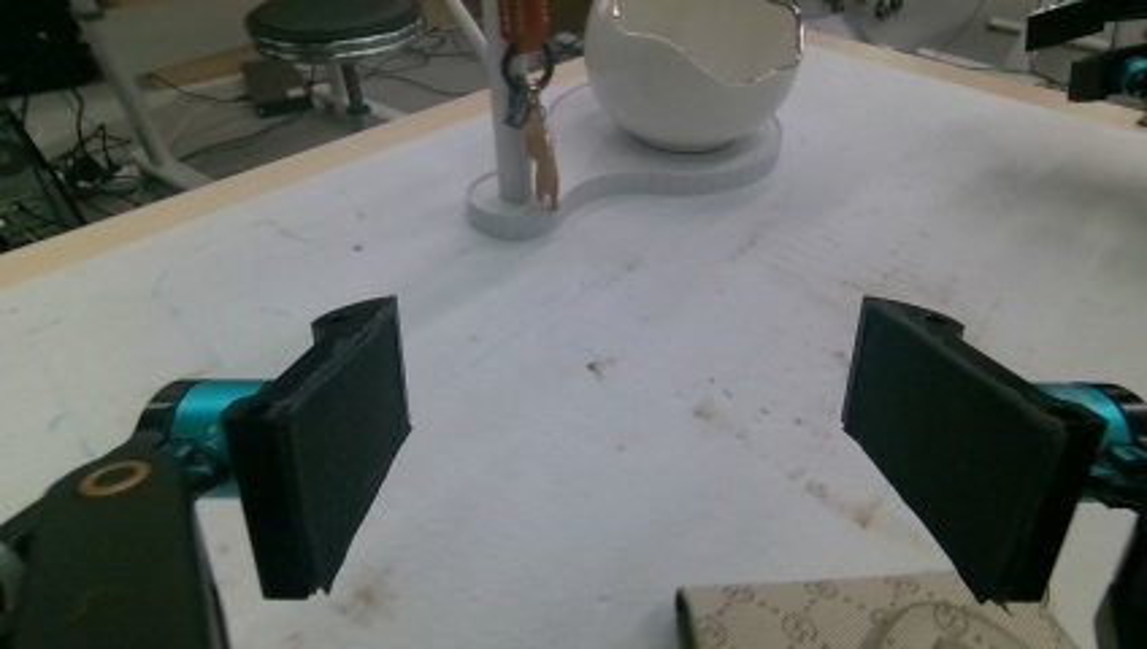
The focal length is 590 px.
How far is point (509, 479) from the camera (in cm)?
21.5
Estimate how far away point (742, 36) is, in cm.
38.5
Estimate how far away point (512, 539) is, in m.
0.197
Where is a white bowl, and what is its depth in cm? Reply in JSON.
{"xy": [691, 60], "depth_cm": 31.8}
